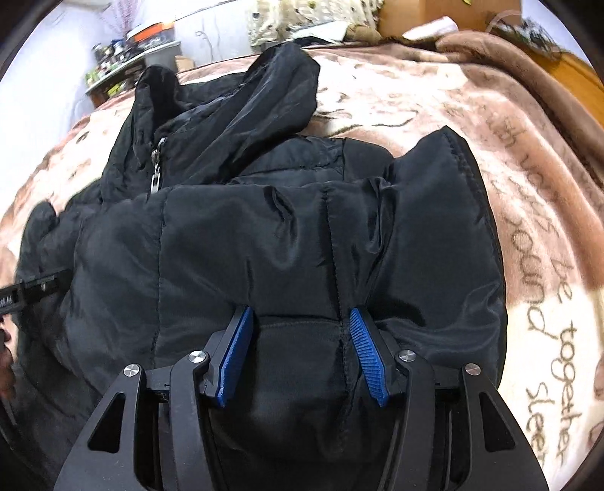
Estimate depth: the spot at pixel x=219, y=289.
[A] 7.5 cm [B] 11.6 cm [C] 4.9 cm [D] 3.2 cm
B
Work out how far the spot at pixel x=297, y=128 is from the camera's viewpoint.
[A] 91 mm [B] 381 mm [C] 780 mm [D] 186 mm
D
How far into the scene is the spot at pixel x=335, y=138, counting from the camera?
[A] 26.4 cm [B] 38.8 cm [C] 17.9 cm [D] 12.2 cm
C
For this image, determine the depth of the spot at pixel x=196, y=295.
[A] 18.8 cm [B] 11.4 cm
B
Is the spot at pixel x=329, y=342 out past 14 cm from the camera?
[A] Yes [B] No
B
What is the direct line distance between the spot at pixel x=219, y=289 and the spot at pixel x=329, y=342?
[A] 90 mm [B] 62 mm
B
